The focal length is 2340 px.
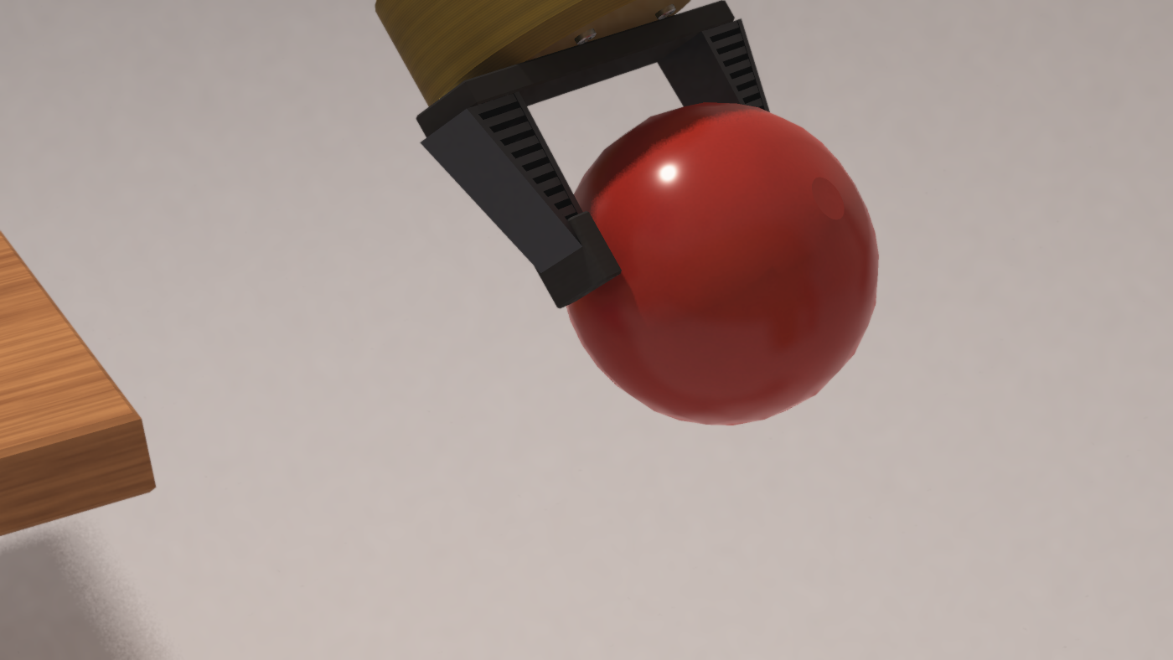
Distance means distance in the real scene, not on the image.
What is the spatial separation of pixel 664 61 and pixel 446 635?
1.258 metres

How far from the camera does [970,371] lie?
2129mm

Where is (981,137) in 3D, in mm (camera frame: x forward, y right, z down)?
(2723, 460, -224)

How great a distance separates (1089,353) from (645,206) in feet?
5.524

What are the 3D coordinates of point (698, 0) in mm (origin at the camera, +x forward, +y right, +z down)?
(3440, 165, -485)

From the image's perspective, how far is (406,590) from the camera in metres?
1.872

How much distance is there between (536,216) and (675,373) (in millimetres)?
47

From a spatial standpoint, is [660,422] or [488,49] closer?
[488,49]

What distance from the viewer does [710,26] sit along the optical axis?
578mm

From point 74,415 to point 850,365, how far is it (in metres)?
1.489

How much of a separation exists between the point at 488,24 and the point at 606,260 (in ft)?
0.193

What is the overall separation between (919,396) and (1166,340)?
9.58 inches

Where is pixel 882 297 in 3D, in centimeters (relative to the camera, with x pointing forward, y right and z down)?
(231.4, 29.3, -3.2)

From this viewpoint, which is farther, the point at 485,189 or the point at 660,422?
the point at 660,422

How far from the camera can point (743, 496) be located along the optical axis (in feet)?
6.410

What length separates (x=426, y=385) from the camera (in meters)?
2.246

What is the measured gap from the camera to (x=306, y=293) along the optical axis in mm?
2514

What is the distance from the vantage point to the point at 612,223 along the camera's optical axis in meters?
0.517

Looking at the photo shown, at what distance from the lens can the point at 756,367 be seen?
51.5cm

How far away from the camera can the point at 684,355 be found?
1.686 feet
